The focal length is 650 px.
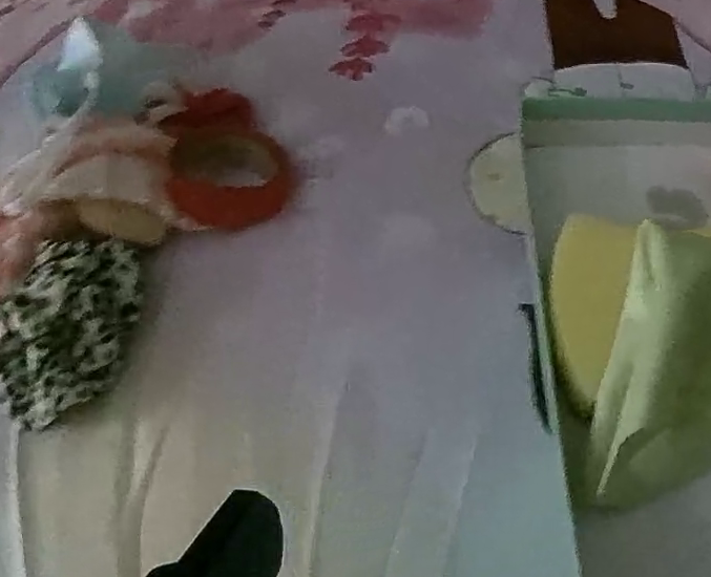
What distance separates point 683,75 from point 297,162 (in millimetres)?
213

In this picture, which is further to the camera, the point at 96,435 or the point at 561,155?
the point at 561,155

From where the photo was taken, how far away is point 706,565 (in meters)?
0.183

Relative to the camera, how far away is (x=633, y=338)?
184 millimetres

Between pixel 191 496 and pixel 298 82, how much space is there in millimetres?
217

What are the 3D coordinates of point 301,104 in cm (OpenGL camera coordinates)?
(-3.1, 9.4, -32.7)

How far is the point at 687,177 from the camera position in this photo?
0.269 meters

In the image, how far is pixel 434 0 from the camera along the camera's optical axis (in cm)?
36.6

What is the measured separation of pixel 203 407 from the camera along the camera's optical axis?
24.4 centimetres

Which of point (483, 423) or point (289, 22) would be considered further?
point (289, 22)

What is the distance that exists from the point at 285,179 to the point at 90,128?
96 millimetres

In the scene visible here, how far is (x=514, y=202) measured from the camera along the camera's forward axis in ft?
0.909

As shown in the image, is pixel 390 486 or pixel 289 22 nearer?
pixel 390 486

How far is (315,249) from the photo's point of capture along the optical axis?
276 millimetres

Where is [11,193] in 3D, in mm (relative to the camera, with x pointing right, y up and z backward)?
(-150, 40, -246)

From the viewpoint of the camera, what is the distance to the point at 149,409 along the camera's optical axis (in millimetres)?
246

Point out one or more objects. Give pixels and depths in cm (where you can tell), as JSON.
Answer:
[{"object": "shallow mint-rimmed tray", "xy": [544, 350], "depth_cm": 20.7}, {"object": "red ring", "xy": [225, 172]}, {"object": "yellow sponge", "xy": [581, 291], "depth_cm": 21.5}, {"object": "light green cloth", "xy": [703, 359], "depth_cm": 17.9}]

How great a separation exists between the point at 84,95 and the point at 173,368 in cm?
12.3
